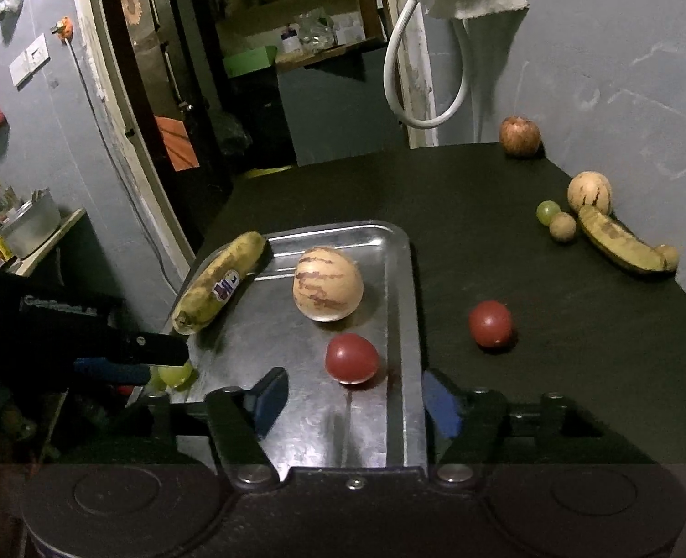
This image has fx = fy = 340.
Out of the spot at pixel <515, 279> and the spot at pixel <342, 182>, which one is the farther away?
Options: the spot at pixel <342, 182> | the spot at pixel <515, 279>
the spot at pixel <342, 182>
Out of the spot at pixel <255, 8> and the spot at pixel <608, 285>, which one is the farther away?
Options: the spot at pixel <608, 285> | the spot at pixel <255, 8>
the spot at pixel <255, 8>
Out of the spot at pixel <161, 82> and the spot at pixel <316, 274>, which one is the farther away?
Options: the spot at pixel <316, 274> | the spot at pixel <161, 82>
the spot at pixel <161, 82>
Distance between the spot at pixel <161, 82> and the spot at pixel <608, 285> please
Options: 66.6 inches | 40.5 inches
66.6 inches
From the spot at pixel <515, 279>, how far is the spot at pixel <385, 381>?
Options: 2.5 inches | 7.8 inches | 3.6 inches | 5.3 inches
5.3 inches
